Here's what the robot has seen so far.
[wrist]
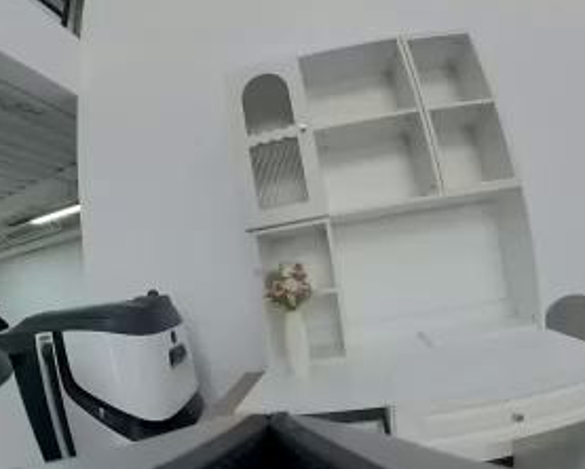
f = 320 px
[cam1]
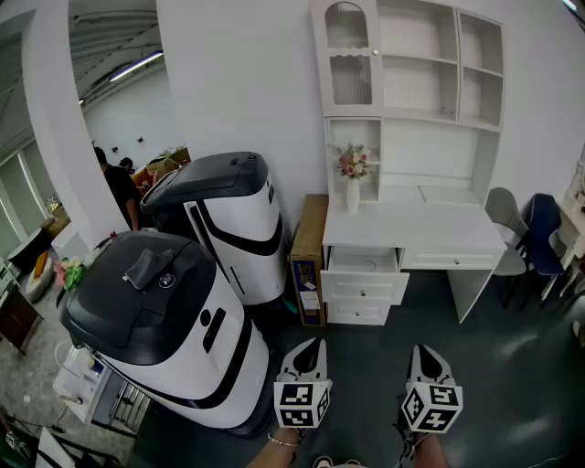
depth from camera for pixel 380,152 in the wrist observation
Estimated at 1.34 meters.

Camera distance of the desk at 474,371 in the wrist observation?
0.75 meters.

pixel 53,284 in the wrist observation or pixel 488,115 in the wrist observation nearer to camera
pixel 488,115 in the wrist observation

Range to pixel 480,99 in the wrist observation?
The camera is 1.05 meters from pixel 480,99 in the wrist observation.

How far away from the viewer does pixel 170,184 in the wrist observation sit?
Estimated at 1.47 meters.

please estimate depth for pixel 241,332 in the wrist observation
1.35 meters from the camera.

